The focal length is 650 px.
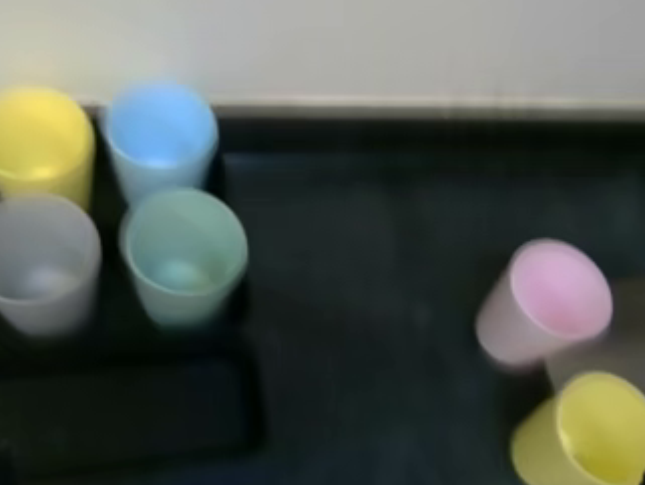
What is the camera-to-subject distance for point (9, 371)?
420 millimetres

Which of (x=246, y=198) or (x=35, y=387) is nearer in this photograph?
(x=35, y=387)

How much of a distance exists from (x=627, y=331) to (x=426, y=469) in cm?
25.0

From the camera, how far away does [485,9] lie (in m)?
0.464

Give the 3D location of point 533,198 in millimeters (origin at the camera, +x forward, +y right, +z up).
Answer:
(644, 203, 42)

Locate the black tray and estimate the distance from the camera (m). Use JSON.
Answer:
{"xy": [45, 417], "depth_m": 0.410}

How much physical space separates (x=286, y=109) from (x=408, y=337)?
20.1cm

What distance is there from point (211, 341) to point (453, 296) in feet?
0.686

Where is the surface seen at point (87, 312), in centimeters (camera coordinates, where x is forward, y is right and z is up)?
(42.9, -15.9, -4.8)

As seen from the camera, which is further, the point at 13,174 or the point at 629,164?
the point at 629,164

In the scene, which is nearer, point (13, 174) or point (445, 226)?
point (13, 174)

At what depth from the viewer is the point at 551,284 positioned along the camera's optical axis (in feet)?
1.619

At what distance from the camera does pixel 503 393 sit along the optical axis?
51.5 centimetres

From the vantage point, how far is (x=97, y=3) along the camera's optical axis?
1.278ft

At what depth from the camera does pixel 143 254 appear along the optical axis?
1.405 ft

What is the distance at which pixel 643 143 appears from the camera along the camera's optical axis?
655mm

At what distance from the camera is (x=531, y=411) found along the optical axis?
1.686 ft

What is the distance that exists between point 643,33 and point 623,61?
2.8 centimetres
